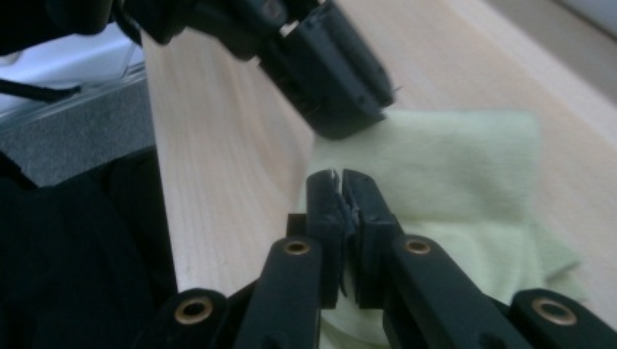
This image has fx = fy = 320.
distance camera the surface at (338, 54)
100 mm.
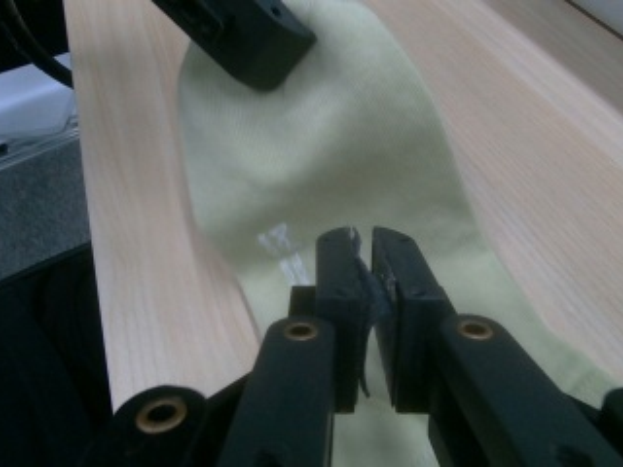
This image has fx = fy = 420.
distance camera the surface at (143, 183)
182 mm.
